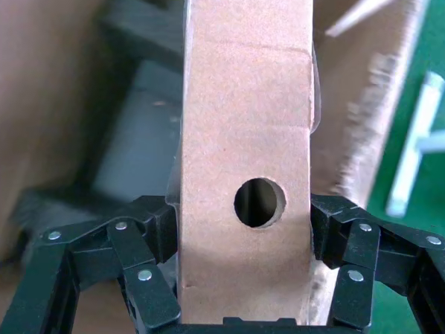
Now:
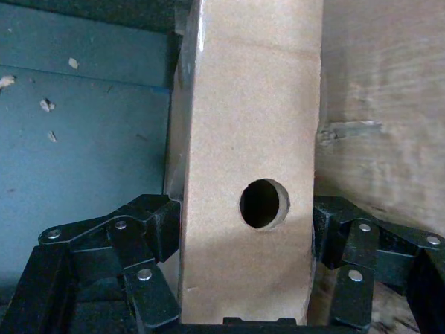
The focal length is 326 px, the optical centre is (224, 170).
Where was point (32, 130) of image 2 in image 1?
[158, 124]
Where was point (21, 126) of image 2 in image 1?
[154, 121]
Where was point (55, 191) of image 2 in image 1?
[157, 157]
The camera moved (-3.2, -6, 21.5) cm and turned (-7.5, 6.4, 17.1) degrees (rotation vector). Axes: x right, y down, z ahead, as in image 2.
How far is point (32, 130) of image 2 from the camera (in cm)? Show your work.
Same point in image 1: (158, 124)
Lens distortion: small
Corrected for the turn = (158, 124) rotated by (7.5, -6.4, -17.1) degrees = (100, 106)
Shift in x = 100 - 32 = 68 px
Pixels from centre = 100 - 224 = -124 px
Depth = (focal length * move right - pixels from centre * move ahead) / shift = (326 * (-3.2) - (-124) * 21.5) / 68 = (-1043.2 - (-2666)) / 68 = 1622.8 / 68 = 23.9 cm
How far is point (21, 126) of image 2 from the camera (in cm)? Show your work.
Same point in image 1: (154, 121)
Lens distortion: small
Corrected for the turn = (154, 121) rotated by (7.5, -6.4, -17.1) degrees = (94, 104)
Shift in x = 94 - 21 = 73 px
Pixels from centre = 94 - 224 = -130 px
Depth = (focal length * move right - pixels from centre * move ahead) / shift = (326 * (-3.2) - (-130) * 21.5) / 73 = (-1043.2 - (-2795)) / 73 = 1751.8 / 73 = 24.0 cm
